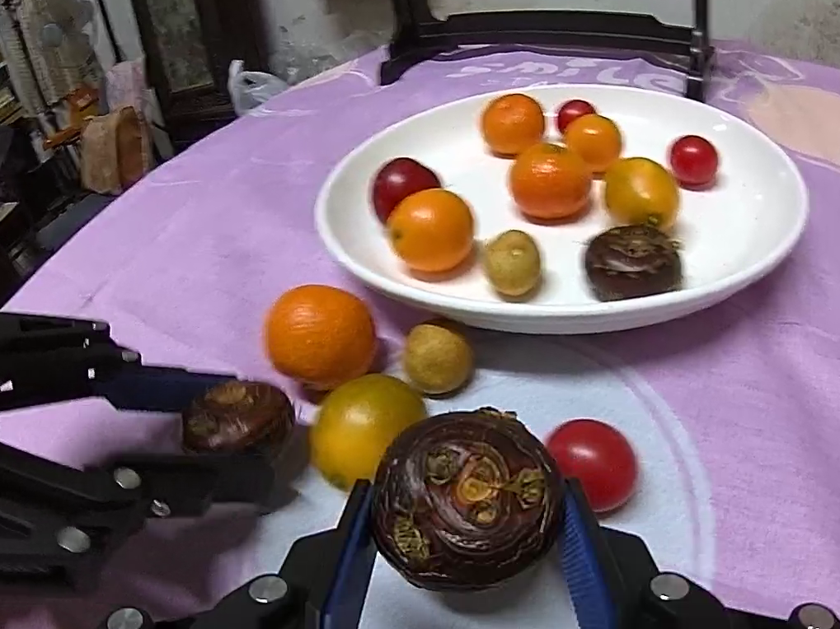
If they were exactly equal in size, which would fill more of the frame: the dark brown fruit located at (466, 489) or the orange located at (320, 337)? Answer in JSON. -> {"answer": "the dark brown fruit"}
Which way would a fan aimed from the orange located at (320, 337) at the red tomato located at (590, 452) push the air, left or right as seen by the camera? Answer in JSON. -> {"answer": "right"}
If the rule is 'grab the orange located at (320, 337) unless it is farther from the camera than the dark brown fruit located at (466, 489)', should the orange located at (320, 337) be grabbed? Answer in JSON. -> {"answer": "no"}
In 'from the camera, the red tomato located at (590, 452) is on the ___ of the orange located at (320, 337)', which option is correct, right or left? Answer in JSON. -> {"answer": "right"}
